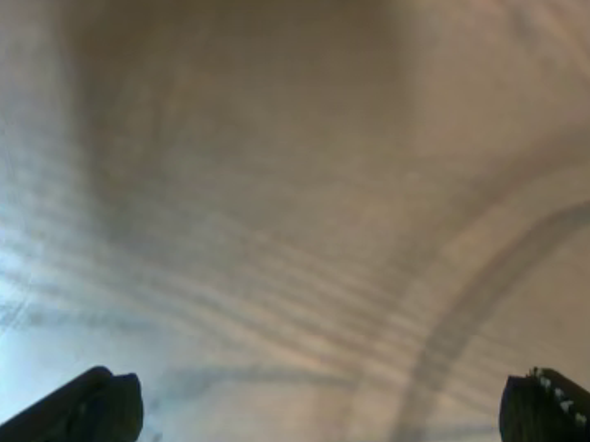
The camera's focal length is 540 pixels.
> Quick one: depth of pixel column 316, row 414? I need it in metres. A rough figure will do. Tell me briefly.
Pixel column 316, row 414 has a depth from the camera of 0.25 m.
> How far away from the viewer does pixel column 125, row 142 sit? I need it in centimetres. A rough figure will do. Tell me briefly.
In camera coordinates, pixel column 125, row 142 has a depth of 19 cm.
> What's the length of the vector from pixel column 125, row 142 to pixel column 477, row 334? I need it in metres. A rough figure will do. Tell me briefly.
The real-world distance between pixel column 125, row 142 and pixel column 477, row 334 is approximately 0.20 m.
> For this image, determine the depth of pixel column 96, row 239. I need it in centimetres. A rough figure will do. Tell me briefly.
From the lens, pixel column 96, row 239 is about 20 cm away.
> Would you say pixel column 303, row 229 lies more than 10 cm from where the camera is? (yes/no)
yes
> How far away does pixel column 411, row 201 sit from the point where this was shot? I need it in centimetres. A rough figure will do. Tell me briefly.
Pixel column 411, row 201 appears at a camera distance of 24 cm.
